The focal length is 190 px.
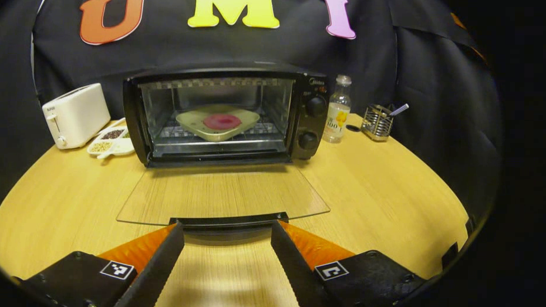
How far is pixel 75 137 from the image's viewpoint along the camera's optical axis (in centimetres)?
25.7

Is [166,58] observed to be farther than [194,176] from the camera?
Yes

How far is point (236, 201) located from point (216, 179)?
60 mm

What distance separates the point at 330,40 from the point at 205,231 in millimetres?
775

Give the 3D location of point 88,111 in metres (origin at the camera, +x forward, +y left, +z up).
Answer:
(0.295, 0.463, 0.122)

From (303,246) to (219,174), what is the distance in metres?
0.23

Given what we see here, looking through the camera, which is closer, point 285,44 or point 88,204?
point 88,204

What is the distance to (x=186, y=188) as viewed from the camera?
264 millimetres

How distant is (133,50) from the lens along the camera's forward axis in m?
0.39

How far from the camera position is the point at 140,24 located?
0.34 m

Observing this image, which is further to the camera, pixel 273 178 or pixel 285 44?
pixel 285 44

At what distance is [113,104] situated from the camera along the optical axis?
0.44 metres

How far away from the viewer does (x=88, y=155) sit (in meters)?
0.27

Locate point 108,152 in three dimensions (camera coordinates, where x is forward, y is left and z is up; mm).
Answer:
(280, 338, -1)

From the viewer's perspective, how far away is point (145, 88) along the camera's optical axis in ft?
0.69

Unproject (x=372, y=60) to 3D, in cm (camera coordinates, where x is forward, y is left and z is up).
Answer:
(67.8, -49.2, 46.5)

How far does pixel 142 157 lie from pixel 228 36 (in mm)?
495

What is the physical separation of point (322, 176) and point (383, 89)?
77.1 centimetres

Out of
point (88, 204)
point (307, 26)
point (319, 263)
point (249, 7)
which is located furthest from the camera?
point (307, 26)

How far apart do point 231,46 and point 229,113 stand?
1.036ft

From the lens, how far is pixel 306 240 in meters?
0.12

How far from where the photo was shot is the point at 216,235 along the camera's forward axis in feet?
0.62

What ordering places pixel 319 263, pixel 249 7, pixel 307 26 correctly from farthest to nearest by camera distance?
1. pixel 307 26
2. pixel 249 7
3. pixel 319 263
